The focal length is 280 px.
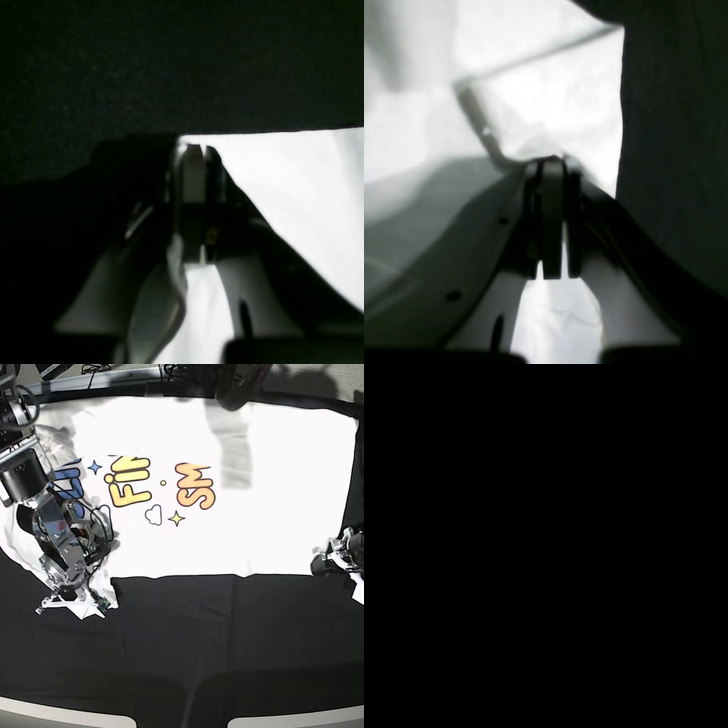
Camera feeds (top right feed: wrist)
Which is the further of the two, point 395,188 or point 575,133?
point 575,133

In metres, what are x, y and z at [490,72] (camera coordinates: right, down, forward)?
(-0.018, -0.034, 0.089)

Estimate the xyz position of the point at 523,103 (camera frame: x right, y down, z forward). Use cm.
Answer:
(-0.8, -2.8, 10.0)

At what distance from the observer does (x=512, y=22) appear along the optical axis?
0.292 ft

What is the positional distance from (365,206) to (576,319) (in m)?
0.124

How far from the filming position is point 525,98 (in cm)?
10.0

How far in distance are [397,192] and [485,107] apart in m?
0.037

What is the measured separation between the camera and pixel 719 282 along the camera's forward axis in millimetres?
352

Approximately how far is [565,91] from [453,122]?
47 mm

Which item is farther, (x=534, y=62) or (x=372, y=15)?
(x=534, y=62)

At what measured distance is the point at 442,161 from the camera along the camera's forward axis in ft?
0.288

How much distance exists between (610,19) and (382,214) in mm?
114

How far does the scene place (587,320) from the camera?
16.3 cm

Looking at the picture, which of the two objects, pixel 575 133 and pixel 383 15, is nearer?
pixel 383 15

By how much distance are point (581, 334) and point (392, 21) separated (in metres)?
0.169

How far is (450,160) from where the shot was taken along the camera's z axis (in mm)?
89

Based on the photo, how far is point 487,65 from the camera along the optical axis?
88 millimetres

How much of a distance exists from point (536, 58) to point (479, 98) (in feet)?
0.083

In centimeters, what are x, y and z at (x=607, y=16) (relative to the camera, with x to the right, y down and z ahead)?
(2.6, -7.0, 11.7)

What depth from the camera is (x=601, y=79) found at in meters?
0.119

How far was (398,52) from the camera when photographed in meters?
0.072
